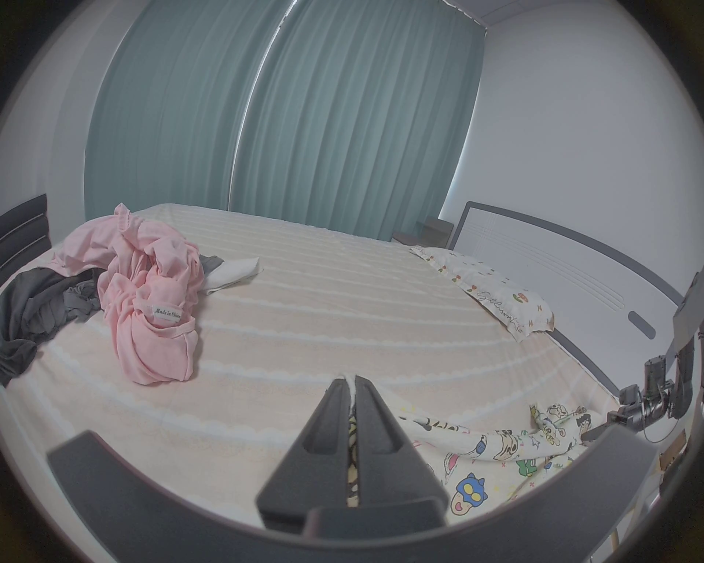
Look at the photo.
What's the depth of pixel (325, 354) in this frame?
About 26.7 cm.
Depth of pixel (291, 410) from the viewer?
About 17.9 cm.
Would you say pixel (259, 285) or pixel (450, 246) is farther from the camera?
Pixel (450, 246).
